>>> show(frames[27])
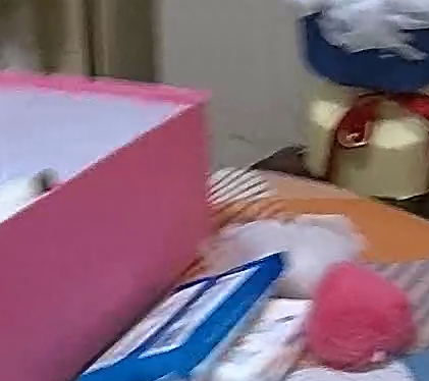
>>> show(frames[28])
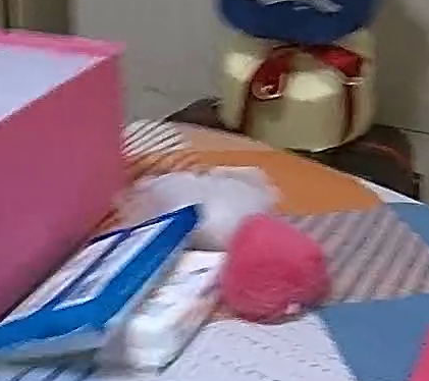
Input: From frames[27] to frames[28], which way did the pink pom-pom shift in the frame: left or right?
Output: left
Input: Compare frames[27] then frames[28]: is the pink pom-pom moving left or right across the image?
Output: left
